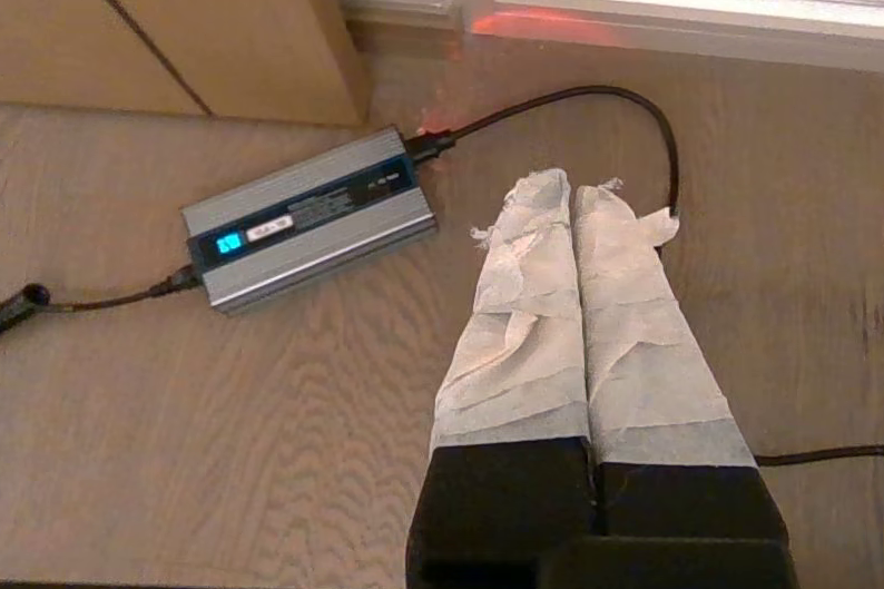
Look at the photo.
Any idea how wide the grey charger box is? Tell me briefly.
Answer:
Looks like 11.2 cm.
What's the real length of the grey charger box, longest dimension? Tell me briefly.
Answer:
Roughly 22.6 cm at its longest.
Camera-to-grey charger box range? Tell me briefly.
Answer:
The depth is 71.1 cm.
